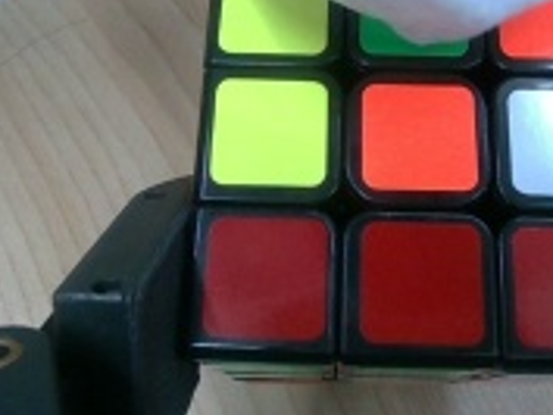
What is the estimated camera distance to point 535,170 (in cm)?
8.8

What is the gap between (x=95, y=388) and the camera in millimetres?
73

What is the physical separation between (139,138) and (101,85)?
0.022m

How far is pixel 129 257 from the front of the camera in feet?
0.256

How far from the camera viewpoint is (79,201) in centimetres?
18.3

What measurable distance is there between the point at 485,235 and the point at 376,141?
0.75 inches

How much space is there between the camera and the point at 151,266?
7.6 cm

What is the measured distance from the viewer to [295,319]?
0.085 m

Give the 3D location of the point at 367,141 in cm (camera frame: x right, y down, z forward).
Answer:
(1.2, -0.9, 9.1)

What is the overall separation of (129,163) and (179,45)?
0.043 metres

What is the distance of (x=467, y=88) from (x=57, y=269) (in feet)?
0.390

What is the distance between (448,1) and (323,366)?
0.053 metres

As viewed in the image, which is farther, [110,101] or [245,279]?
[110,101]

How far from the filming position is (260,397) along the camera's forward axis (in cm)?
15.8

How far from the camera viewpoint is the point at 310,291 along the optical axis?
0.086 meters

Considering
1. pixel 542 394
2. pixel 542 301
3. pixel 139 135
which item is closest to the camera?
pixel 542 301

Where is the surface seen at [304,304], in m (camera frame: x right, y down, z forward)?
(0.004, 0.012, 0.085)

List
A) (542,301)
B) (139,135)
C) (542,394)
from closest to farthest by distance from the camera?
1. (542,301)
2. (542,394)
3. (139,135)

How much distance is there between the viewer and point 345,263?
0.086m

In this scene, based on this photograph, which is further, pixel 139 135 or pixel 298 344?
pixel 139 135

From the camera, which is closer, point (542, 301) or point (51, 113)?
point (542, 301)

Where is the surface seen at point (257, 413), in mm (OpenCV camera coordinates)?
(-4, 47, 156)
